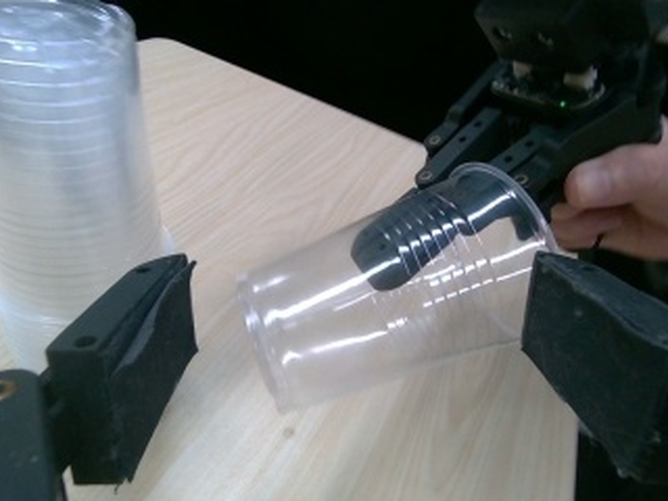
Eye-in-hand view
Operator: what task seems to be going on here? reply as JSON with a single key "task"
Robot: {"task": "handling a clear plastic cup with grippers next to a stack of cups"}
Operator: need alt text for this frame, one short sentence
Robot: A black gripper holds a clear plastic cup on its side near a stack of similar cups.
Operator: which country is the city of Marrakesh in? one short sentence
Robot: Marrakesh is in Morocco.
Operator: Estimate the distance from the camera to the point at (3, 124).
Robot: 4.7 in
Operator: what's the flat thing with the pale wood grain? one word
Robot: Table
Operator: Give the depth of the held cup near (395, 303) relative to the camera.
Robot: 5.9 in
